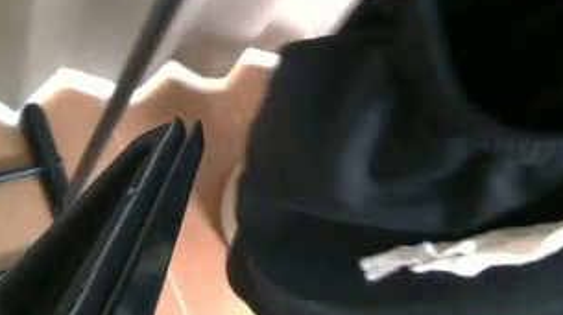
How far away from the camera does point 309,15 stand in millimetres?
1229

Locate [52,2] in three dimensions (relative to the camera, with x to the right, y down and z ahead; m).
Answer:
(-0.310, -0.215, 0.890)

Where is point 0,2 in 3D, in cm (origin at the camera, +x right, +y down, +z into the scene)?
(-36.8, -20.8, 87.0)

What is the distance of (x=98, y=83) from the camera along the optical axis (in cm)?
121.9

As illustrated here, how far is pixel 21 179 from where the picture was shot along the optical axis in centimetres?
111.1

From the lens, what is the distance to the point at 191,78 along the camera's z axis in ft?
4.379

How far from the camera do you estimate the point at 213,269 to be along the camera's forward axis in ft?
3.926

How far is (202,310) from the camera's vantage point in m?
1.155

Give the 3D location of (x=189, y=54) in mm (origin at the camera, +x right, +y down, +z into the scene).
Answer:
(-173, -204, 1223)

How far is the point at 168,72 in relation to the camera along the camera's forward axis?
128.2 centimetres

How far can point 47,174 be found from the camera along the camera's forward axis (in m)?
1.110

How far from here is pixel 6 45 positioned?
0.956m
